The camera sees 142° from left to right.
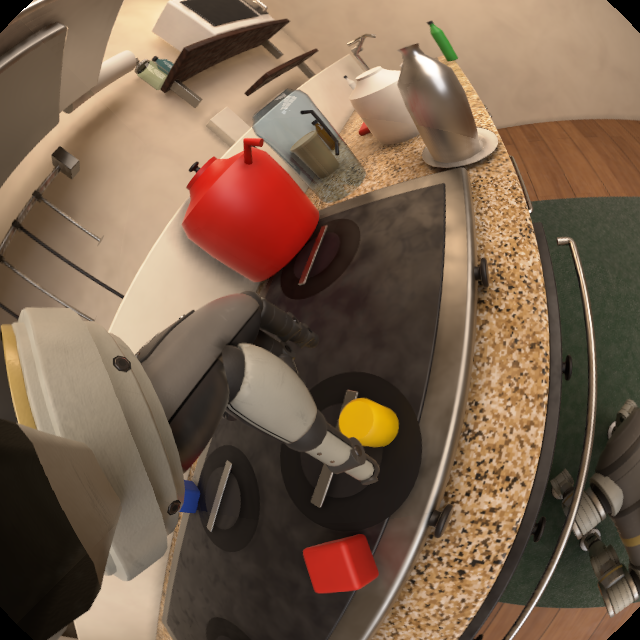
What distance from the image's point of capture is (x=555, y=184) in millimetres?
1024

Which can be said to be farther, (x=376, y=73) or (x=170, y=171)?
(x=170, y=171)

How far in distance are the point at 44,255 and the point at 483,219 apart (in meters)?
1.22

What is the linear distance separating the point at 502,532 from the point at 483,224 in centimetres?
39.1

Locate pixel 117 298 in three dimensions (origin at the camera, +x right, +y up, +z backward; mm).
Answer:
(-739, 78, -742)

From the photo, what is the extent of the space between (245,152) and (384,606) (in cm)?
64.7

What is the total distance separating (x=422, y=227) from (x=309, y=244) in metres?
0.24

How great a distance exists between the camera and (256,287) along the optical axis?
64.4 centimetres

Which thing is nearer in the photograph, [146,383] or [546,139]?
[146,383]

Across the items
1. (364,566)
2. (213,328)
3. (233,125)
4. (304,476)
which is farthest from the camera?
(233,125)

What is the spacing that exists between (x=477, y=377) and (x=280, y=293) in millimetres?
374

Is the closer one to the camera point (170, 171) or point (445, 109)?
point (445, 109)

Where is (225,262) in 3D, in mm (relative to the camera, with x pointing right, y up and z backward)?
(-198, 120, -509)

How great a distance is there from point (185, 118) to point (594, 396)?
1651 millimetres

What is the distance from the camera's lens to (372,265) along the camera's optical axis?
1.221ft

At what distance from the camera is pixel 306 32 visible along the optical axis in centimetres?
123.4

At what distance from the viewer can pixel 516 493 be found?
0.15m

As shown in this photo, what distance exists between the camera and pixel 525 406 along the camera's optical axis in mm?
191

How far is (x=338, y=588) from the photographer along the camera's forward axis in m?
0.14

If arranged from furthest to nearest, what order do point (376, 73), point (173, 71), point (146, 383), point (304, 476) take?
1. point (173, 71)
2. point (376, 73)
3. point (304, 476)
4. point (146, 383)

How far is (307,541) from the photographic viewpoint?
224 millimetres

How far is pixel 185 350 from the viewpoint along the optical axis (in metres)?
0.06

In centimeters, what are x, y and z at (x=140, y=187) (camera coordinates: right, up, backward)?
(-72.2, 53.3, -77.0)
